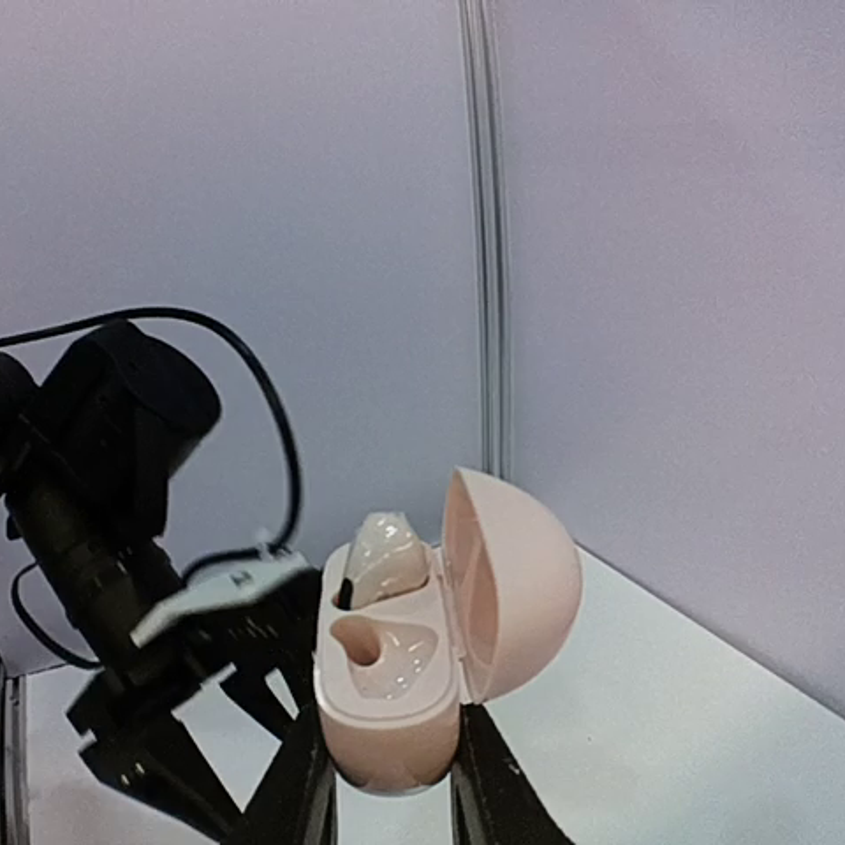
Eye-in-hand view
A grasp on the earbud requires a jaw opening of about 13 millimeters.
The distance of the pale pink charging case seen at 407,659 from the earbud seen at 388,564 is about 17 millimeters.
